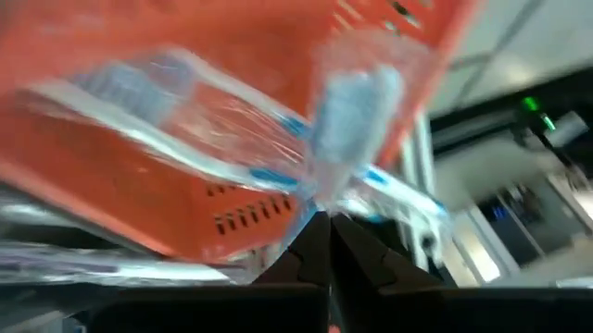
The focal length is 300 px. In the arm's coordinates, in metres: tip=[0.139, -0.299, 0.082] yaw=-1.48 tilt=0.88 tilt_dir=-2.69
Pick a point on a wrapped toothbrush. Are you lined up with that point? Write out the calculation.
Wrapped toothbrush: at (279, 153)
Going straight down, the gripper lands at: (304, 175)
Gap right in the picture ≈ -0.006 m
Gap up in the picture ≈ 0.002 m
Picture right, in the arm's axes = (cos(yaw), sin(yaw)) = (cos(-1.48), sin(-1.48)) = (0.091, -0.996)
Picture up, in the arm's axes = (-sin(yaw), cos(yaw)) = (0.996, 0.091)
Move = gap right × picture right + gap up × picture up = -0.006 × (0.091, -0.996) + 0.002 × (0.996, 0.091) = (0.001, 0.006) m
Goal = tip + move = (0.139, -0.299) + (0.001, 0.006) = (0.140, -0.293) m
Length of the move = √(0.001² + 0.006²) = 0.006 m
Lined up (within 0.02 m)? 0.006 < 0.02, so yes
